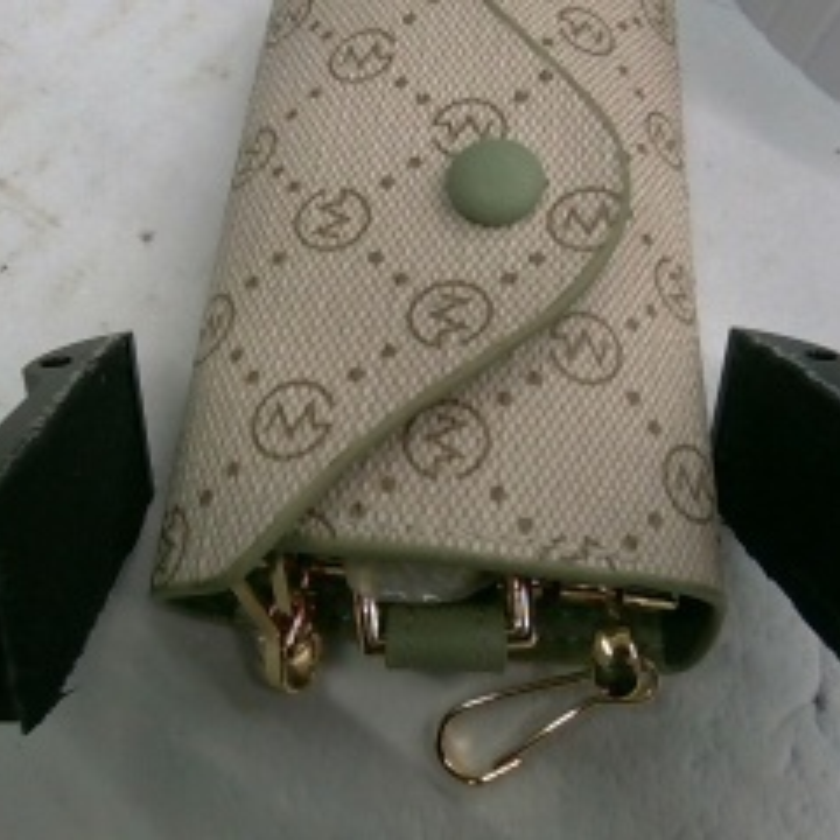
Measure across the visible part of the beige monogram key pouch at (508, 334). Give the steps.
Actual size ≈ 5.5 cm
Edges: (204, 334), (694, 334)
Size in the image = 694 − 204 = 490 px
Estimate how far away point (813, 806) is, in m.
0.09
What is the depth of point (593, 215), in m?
0.08
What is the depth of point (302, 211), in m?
0.08
